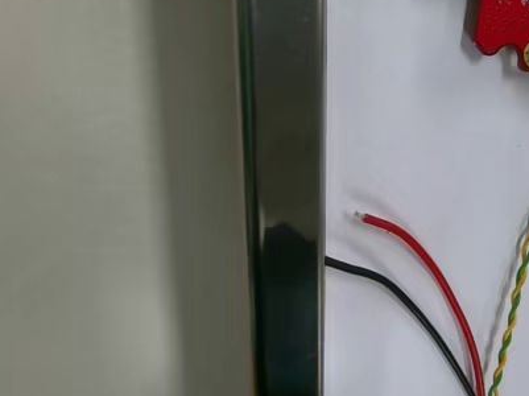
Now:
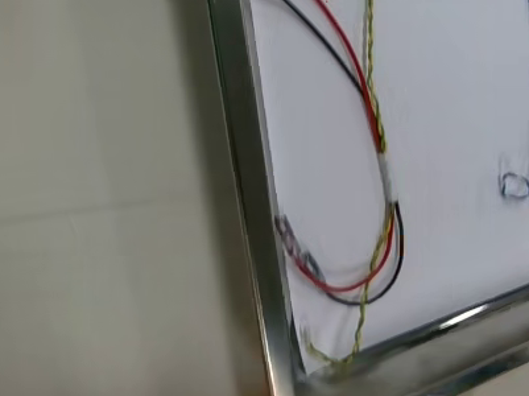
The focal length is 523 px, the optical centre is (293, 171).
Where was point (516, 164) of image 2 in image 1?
out of view
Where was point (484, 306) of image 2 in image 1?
out of view
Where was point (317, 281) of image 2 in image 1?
out of view
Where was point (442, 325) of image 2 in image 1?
out of view
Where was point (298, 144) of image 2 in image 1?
out of view
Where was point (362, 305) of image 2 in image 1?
out of view
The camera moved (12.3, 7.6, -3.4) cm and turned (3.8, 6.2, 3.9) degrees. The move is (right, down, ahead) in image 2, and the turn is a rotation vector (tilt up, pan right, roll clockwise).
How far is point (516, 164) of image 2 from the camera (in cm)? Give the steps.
Same point in image 1: out of view, so can't triangulate
Depth ≈ 28.2 cm
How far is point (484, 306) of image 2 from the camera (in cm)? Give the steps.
Same point in image 1: out of view, so can't triangulate
Depth ≈ 28.8 cm
